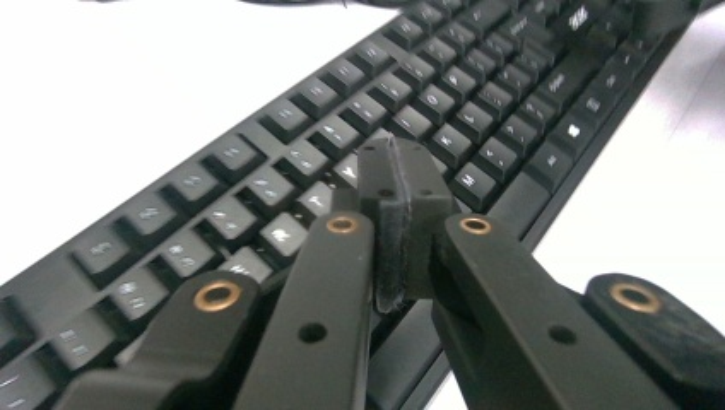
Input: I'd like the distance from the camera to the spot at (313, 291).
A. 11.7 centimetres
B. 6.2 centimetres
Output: B
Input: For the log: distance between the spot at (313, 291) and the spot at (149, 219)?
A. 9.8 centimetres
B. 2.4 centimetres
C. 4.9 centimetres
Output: A
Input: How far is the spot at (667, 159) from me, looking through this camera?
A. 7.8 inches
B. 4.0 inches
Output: A
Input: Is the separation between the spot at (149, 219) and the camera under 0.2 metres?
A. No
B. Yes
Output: B
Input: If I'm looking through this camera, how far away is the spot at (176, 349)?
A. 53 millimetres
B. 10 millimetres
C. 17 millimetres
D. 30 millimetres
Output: A
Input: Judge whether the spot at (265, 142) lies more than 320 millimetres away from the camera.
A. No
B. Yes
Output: A
